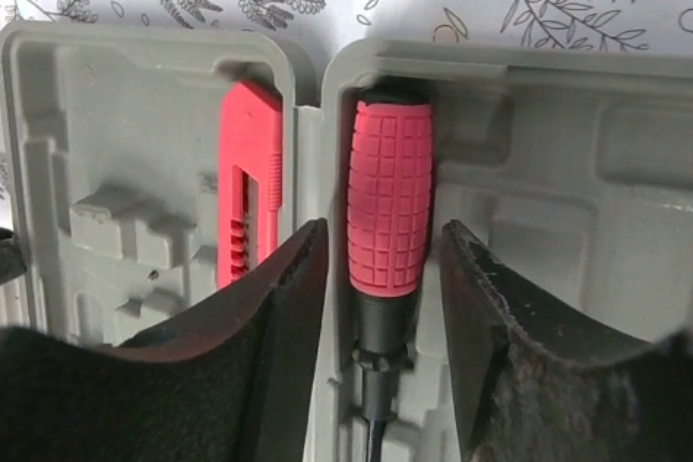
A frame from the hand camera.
Query: What is the remaining forward travel for the fingers to reach the pink-handled screwdriver?
Result: 16 millimetres
Query: In this image, is the grey case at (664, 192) less than 100 millimetres from the tips of the fingers?
Result: yep
